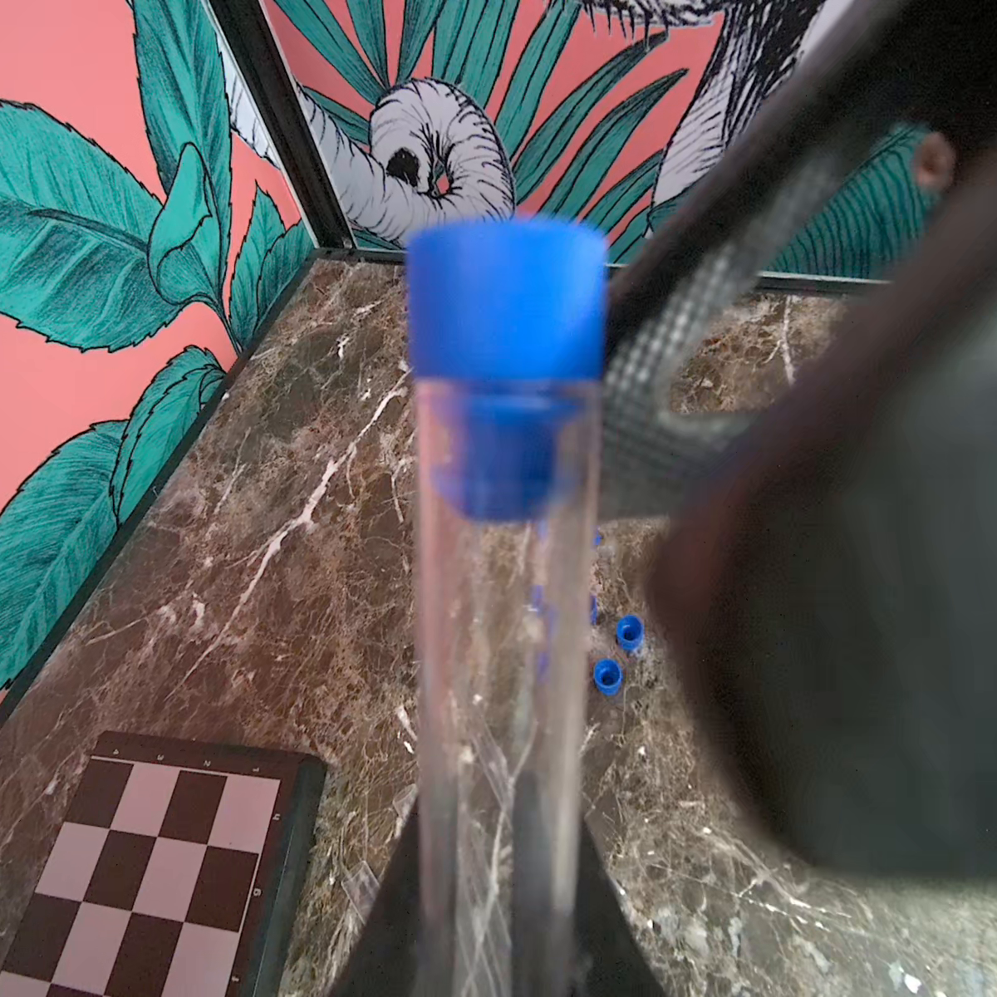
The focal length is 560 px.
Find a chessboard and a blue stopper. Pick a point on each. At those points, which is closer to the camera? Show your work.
Chessboard: pixel (161, 908), depth ≈ 28.9 cm
Blue stopper: pixel (632, 631), depth ≈ 33.5 cm
Depths: 28.9 < 33.5
Closer to the camera: chessboard
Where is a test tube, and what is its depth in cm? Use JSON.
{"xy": [488, 804], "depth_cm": 6.0}
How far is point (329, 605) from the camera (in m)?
0.40
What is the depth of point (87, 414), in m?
0.46
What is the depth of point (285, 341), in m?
0.56
